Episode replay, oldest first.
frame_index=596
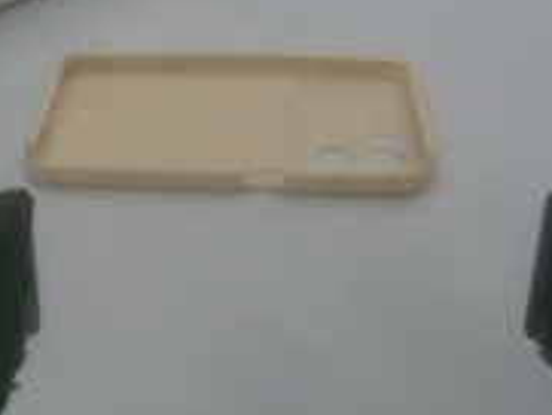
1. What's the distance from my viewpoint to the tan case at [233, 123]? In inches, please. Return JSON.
{"result_in": 11.5}
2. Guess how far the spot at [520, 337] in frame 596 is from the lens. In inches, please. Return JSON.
{"result_in": 8.9}
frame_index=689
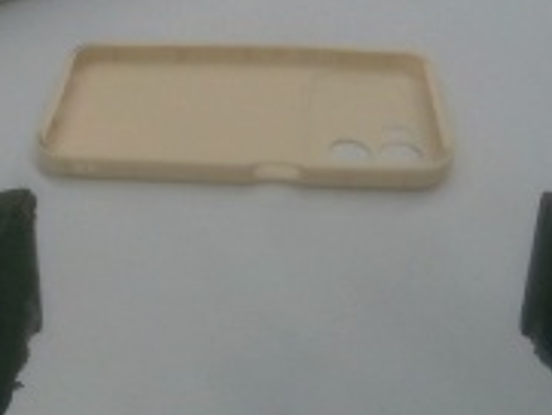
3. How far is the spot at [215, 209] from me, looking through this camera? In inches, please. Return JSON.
{"result_in": 10.0}
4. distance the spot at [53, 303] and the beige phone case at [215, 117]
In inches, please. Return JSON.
{"result_in": 4.3}
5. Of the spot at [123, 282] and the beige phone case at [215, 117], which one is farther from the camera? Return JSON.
{"result": "beige phone case at [215, 117]"}
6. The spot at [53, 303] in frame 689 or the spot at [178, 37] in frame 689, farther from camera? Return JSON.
{"result": "spot at [178, 37] in frame 689"}
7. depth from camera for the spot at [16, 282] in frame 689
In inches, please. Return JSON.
{"result_in": 3.2}
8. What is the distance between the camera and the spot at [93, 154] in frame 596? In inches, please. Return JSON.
{"result_in": 10.9}
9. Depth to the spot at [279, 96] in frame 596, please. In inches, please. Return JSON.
{"result_in": 12.1}
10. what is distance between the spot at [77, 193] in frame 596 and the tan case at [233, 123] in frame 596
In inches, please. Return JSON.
{"result_in": 3.0}
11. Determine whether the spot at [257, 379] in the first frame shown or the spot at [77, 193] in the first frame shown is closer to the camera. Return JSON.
{"result": "spot at [257, 379] in the first frame shown"}
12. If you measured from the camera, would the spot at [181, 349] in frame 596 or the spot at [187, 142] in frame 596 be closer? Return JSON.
{"result": "spot at [181, 349] in frame 596"}
